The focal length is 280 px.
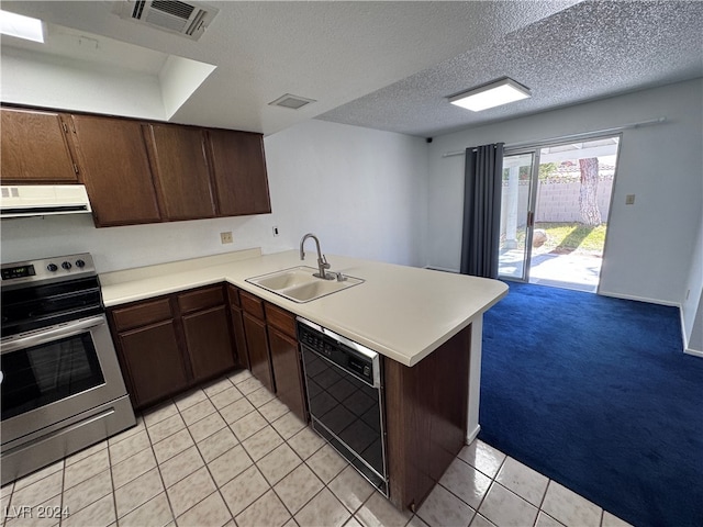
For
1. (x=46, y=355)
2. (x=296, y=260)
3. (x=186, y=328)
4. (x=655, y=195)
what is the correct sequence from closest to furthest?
(x=46, y=355) → (x=186, y=328) → (x=296, y=260) → (x=655, y=195)

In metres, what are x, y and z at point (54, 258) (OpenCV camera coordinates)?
(-1.89, -0.03, 1.79)

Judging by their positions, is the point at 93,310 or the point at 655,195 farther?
the point at 655,195

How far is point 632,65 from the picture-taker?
94.8 inches

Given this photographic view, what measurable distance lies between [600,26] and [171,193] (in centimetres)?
316

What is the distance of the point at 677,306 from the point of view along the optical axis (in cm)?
322

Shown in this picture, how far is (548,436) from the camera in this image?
1.69 m

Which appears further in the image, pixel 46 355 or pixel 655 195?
pixel 655 195

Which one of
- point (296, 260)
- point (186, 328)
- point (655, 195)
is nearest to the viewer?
point (186, 328)

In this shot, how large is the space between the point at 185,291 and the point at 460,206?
4.31 meters

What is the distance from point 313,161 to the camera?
339cm

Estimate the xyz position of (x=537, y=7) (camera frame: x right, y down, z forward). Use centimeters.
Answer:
(69, -95, 105)

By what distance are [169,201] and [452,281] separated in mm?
2146

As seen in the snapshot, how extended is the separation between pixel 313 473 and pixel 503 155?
4.58 meters

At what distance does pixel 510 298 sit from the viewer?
12.5 ft

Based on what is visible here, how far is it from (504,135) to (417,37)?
368 centimetres

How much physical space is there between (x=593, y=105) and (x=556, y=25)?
2.30 m

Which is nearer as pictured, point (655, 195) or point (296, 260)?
point (296, 260)

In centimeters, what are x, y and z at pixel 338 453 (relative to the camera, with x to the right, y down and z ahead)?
(-7, 112, 165)

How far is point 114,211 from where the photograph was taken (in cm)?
195

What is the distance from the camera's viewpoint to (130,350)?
6.15 feet

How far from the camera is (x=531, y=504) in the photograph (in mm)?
1336

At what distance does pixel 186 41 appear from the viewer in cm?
113
